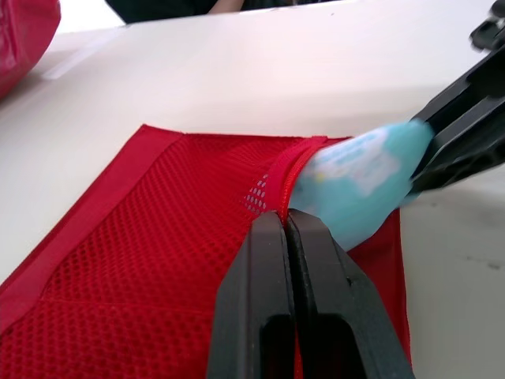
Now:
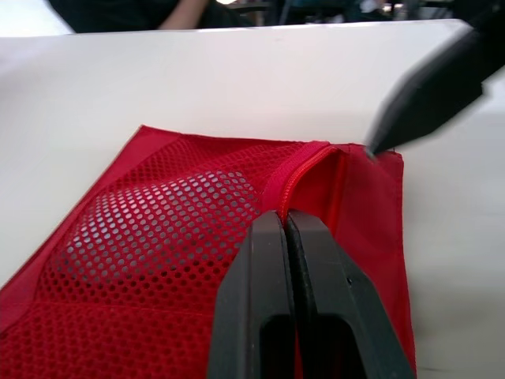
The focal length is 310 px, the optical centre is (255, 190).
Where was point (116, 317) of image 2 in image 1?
moved
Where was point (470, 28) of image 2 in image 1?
out of view
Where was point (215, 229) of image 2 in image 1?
moved
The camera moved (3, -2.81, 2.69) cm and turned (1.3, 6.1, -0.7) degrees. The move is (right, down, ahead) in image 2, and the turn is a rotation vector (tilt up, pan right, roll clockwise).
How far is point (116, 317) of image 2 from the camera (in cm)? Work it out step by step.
In image 1: it moved, so can't triangulate
Depth ≈ 11.2 cm
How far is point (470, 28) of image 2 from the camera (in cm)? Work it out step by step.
In image 1: out of view, so can't triangulate
Depth ≈ 11.7 cm
